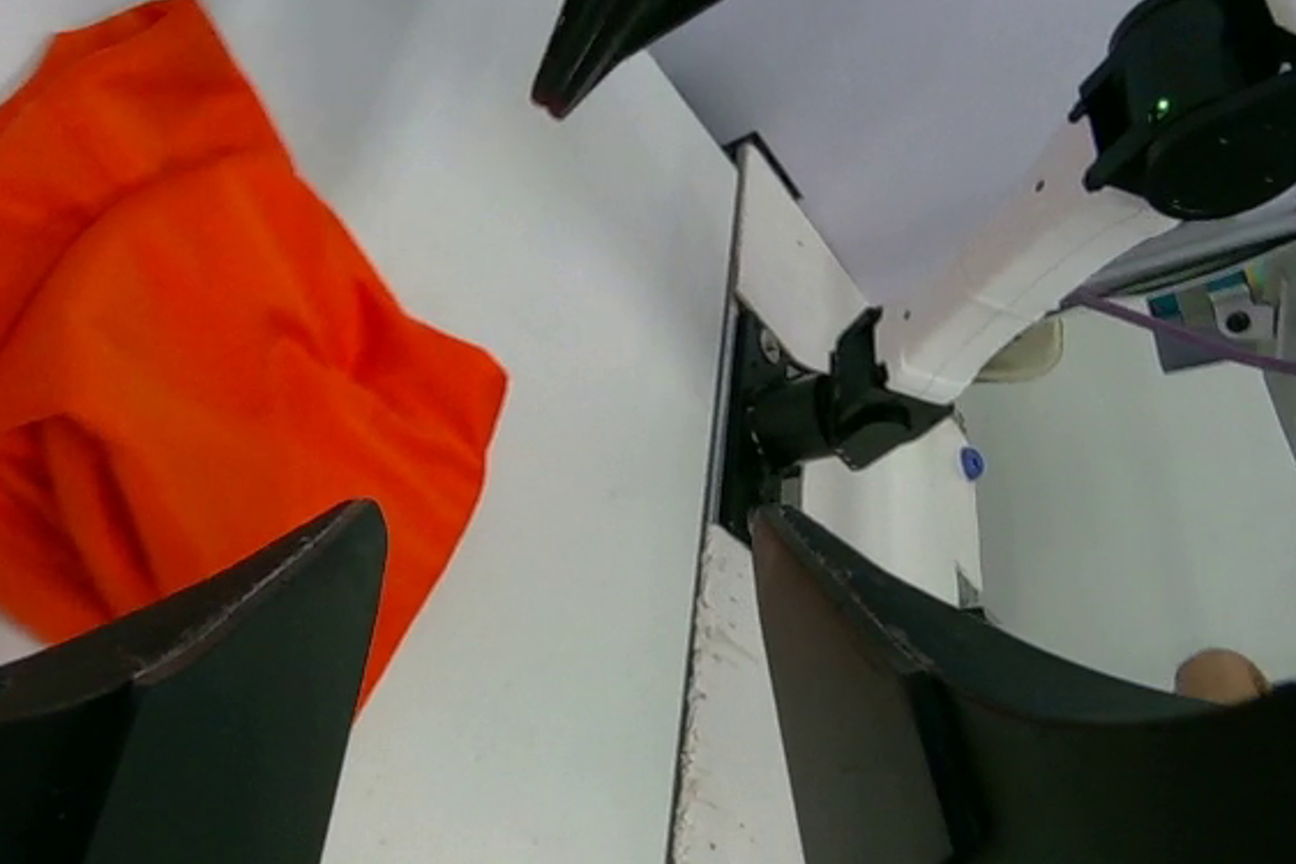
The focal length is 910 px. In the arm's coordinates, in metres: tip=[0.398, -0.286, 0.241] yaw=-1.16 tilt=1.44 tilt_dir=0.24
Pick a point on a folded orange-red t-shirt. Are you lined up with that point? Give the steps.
Folded orange-red t-shirt: pixel (125, 332)
Where the gripper would land if lowered vertically: (23, 670)
Gap right in the image: about -0.016 m (measured in the arm's xy plane; from this camera angle, the point appears right of the landing spot)
Gap up in the image: about 0.092 m
Image right, in the arm's axes = (cos(yaw), sin(yaw)) = (cos(-1.16), sin(-1.16)) = (0.399, -0.917)
Image up, in the arm's axes = (-sin(yaw), cos(yaw)) = (0.917, 0.399)
Move = gap right * image right + gap up * image up = -0.016 * (0.399, -0.917) + 0.092 * (0.917, 0.399) = (0.078, 0.051) m
Target = tip + move = (0.398, -0.286) + (0.078, 0.051) = (0.476, -0.235) m
Length of the move = sqrt(0.078^2 + 0.051^2) = 0.093 m
Lined up (within 0.02 m)? 0.093 >= 0.02, so no
